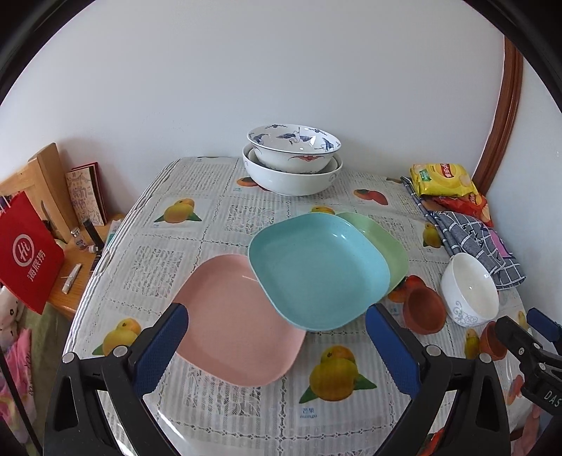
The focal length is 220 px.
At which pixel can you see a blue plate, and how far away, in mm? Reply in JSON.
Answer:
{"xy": [316, 270], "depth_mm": 250}

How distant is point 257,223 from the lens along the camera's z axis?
34.0cm

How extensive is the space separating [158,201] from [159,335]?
360mm

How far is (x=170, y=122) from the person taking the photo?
0.432 m

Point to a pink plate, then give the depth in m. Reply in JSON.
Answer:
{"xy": [232, 323], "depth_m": 0.224}

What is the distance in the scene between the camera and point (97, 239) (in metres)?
0.465

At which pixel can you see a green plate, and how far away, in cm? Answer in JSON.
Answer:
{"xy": [383, 242], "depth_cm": 31.7}

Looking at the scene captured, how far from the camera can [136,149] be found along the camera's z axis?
0.468m

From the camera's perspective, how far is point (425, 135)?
44.0 cm

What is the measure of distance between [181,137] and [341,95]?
15.98 inches

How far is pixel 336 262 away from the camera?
25.6 cm

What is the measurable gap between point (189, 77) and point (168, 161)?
23.6 centimetres

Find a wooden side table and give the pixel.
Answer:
(84,267)

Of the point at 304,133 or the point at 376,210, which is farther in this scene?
the point at 304,133

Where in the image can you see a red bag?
[25, 249]

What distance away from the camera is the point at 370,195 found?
437mm

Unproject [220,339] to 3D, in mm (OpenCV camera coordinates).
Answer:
(-61, 102, 211)

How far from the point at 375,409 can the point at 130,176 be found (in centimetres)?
76.0

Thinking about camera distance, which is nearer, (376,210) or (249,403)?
(249,403)

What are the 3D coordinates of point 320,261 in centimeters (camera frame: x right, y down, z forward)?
(5.3, 2.0, 25.9)

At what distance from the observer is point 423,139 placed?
449 mm
